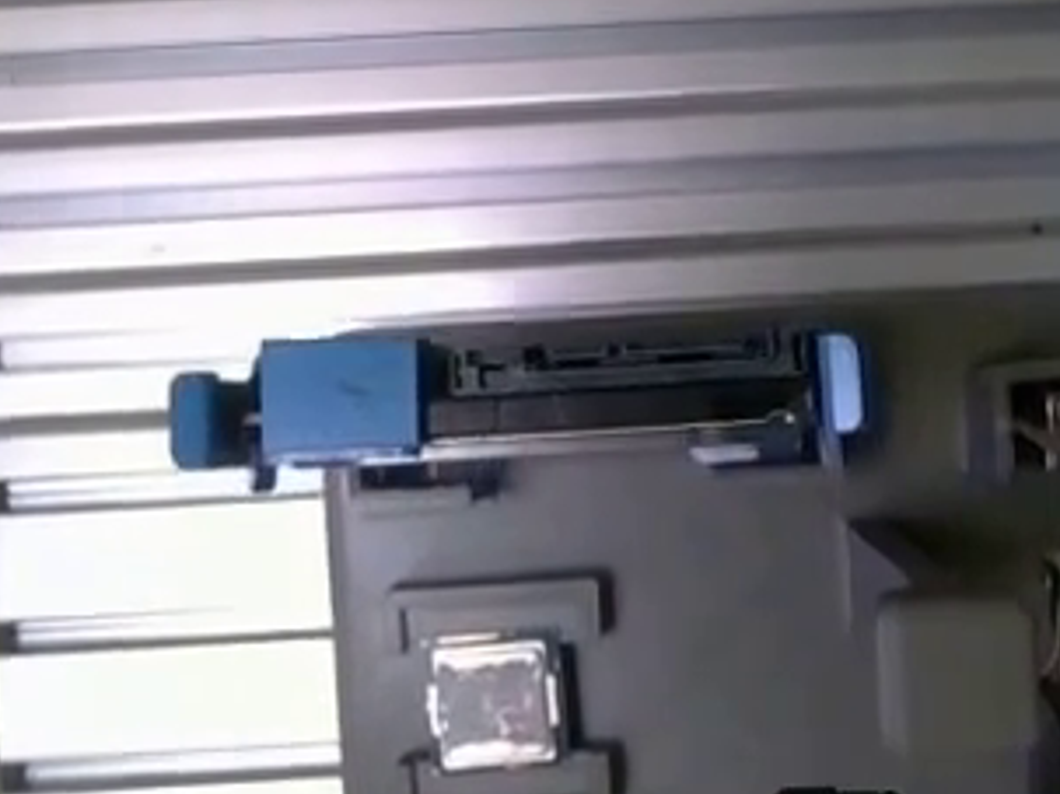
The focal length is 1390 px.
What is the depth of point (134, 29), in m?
0.383
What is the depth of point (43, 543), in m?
0.384
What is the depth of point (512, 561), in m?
0.378
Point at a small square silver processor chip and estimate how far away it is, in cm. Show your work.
Location: (495, 690)
Edge pixels: (428, 708), (557, 700)
Size in the image = √((557 − 428)² + (708 − 700)²) = 129 px
True size ≈ 3.4 cm
Depth = focal length × true size / size in the image = 1390 × 3.4 / 129 = 36.6 cm
